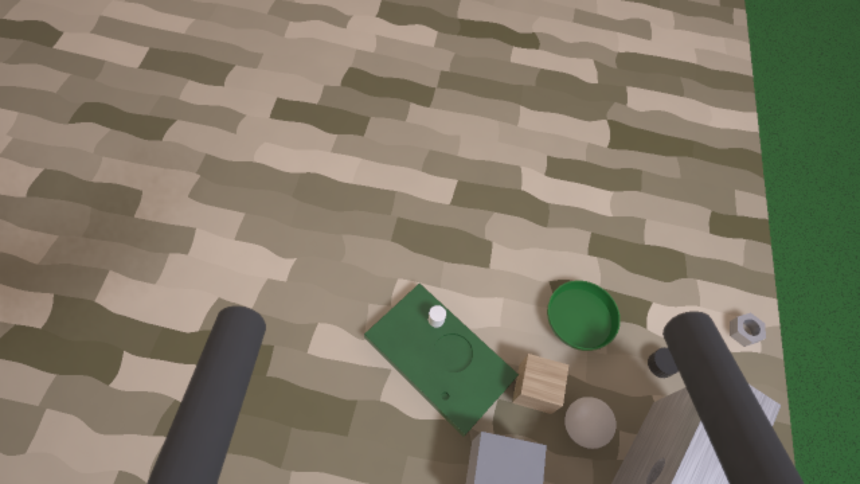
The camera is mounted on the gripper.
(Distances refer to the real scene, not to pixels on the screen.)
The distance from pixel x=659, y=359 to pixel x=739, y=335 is 87 millimeters.
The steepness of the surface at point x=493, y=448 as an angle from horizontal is 0°.
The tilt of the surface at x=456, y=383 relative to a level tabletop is 0°.
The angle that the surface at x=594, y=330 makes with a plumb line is 90°.
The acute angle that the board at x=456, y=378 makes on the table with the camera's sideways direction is 44°.
